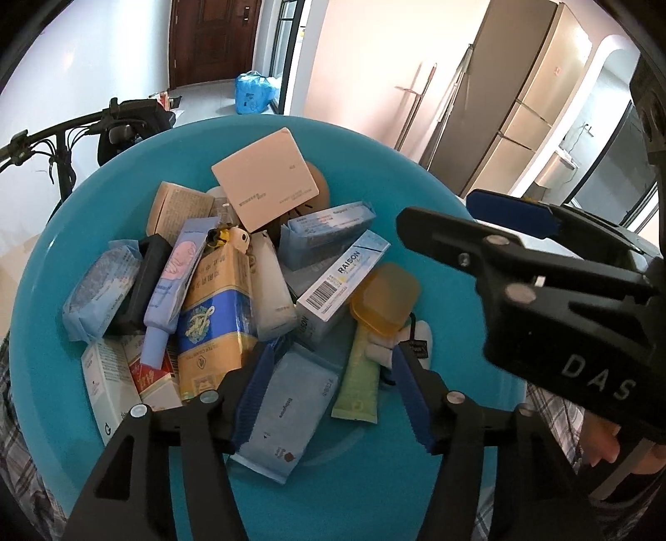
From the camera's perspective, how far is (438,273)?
7.52 inches

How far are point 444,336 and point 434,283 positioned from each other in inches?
1.72

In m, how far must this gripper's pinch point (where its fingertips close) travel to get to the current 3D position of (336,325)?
0.07

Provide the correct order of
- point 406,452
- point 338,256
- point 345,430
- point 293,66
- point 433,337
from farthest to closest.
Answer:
point 293,66 > point 338,256 > point 433,337 > point 345,430 > point 406,452

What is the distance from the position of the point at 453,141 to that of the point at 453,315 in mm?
1655

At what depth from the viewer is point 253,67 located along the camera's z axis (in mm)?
2378

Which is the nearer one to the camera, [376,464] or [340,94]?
[376,464]

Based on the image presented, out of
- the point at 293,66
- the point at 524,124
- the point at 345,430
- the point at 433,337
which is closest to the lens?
the point at 345,430

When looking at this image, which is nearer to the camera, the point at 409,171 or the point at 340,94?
the point at 409,171

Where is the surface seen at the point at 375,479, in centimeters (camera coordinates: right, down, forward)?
(2.5, 11.6, 11.5)

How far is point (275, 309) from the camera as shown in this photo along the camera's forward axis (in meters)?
0.15

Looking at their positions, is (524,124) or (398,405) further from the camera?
(524,124)

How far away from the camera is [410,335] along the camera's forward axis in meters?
0.18

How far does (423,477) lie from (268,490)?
0.09 metres

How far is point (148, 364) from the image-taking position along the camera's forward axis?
11.1 cm

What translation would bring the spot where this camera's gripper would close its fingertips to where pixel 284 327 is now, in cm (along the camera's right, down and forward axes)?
(-3.0, -0.5, 2.8)

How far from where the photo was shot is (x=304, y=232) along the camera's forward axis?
17.6 cm

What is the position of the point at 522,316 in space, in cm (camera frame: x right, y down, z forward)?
(3.7, 0.7, 3.9)

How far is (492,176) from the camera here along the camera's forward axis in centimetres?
128.5

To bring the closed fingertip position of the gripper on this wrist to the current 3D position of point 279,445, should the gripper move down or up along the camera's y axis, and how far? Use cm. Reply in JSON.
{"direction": "down", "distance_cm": 6.7}

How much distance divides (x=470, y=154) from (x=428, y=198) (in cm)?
149.4

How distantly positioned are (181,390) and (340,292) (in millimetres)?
115

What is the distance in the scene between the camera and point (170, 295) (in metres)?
0.13

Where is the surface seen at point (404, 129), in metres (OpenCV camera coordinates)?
(0.418, -0.882, 1.263)

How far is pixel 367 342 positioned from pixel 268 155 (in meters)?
0.15

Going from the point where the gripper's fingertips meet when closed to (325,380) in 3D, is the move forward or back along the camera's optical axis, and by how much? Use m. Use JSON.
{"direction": "forward", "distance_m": 0.030}

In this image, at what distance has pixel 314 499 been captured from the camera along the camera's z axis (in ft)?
0.36
